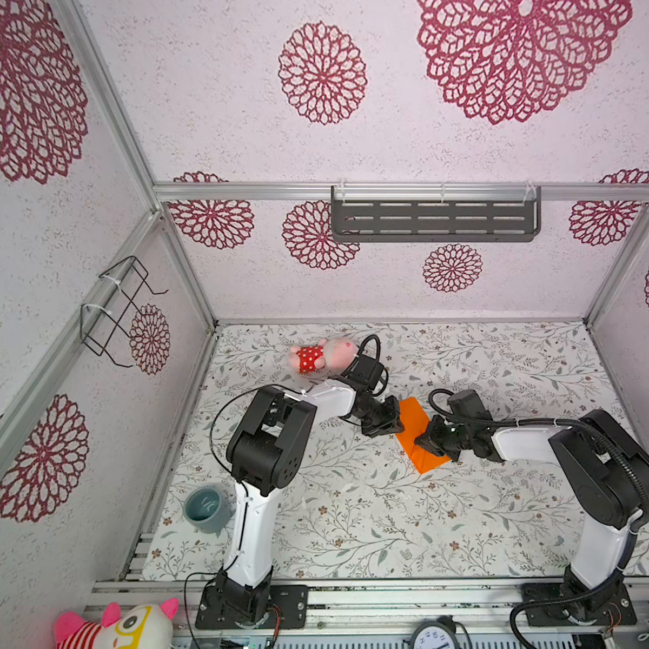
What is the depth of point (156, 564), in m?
0.81
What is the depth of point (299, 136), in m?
0.87
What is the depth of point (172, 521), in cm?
86.1
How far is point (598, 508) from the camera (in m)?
0.52
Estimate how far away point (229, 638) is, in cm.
74.0
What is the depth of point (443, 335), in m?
1.21
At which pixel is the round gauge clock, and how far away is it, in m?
(442, 633), 0.703 m
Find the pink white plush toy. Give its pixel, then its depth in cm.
(146, 626), 67.2 cm
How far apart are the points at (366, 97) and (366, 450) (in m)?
0.76
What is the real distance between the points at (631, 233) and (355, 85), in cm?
77.2
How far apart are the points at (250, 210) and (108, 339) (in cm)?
45.5
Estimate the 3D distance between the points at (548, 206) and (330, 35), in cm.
59.2
